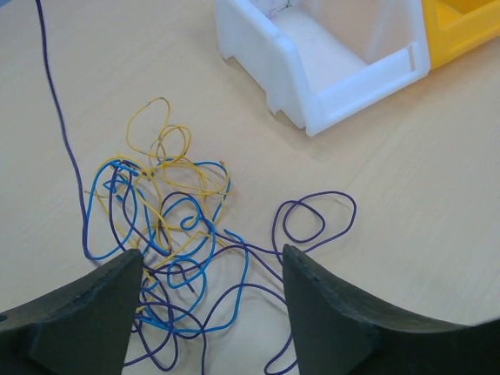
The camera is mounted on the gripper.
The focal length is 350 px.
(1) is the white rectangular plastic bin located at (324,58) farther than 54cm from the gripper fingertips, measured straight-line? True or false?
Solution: False
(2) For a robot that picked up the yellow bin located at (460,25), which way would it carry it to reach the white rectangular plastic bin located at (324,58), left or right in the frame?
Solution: left
